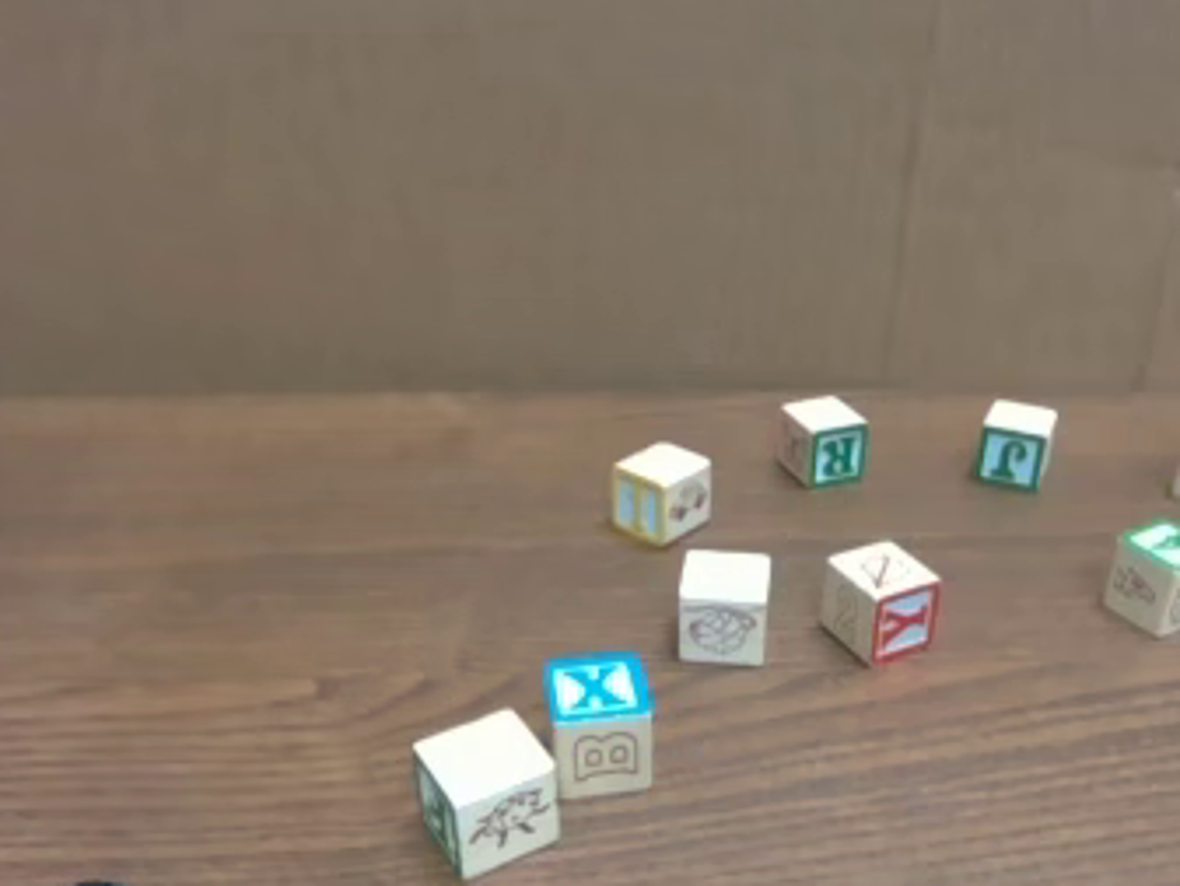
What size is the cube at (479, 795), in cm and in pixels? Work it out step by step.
Real size ≈ 3.9 cm
Endpoints: (423, 818), (550, 768)
Size in the image = √((550 − 423)² + (818 − 768)²) = 136 px
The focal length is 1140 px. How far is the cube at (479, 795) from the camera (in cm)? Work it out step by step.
Depth = focal length × real size ÷ size in the image = 1140 × 3.9 ÷ 136 = 32.7 cm
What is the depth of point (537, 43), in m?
0.536
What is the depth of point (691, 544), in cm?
48.0
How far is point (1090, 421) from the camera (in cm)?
59.9
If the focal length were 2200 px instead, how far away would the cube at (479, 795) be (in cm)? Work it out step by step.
Depth = focal length × real size ÷ size in the image = 2200 × 3.9 ÷ 136 = 63.1 cm
